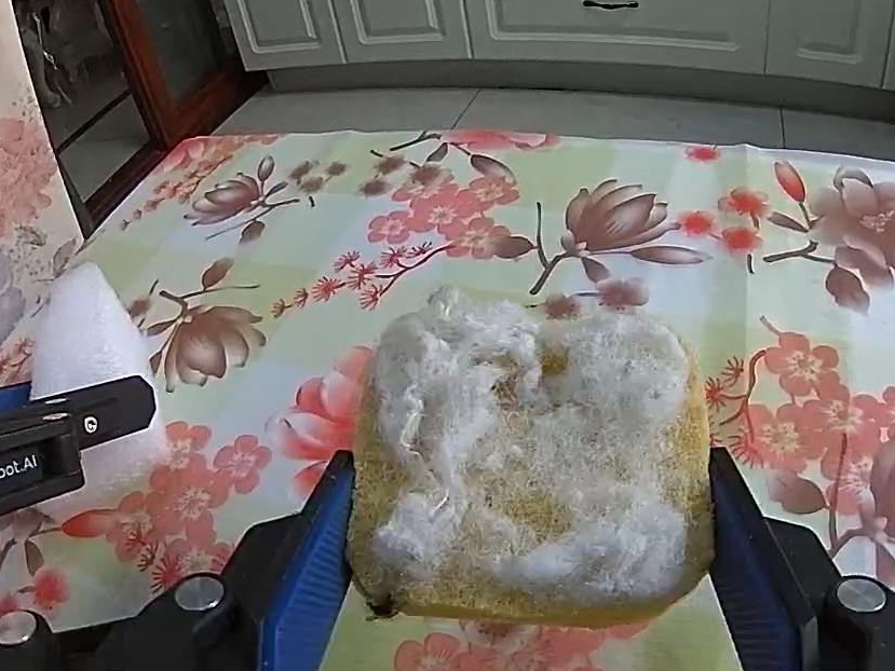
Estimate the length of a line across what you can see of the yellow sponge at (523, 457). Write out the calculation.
Actual size: about 5.5 cm
Opposite edges: (354, 447), (709, 469)
Size in the image = sqrt((709 - 354)^2 + (469 - 447)^2) = 356 px
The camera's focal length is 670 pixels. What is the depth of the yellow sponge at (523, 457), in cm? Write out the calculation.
Depth = focal length * actual size / size in the image = 670 * 5.5 / 356 = 10.4 cm
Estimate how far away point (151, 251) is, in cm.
32.6
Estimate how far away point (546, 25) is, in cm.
151.7
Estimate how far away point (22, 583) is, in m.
0.186
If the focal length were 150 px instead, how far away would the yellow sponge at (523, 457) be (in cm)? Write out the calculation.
Depth = focal length * actual size / size in the image = 150 * 5.5 / 356 = 2.3 cm
